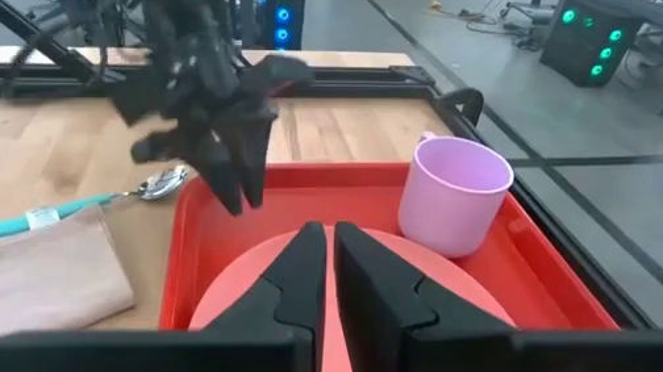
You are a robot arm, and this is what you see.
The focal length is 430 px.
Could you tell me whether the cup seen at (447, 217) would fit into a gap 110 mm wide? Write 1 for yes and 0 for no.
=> 1
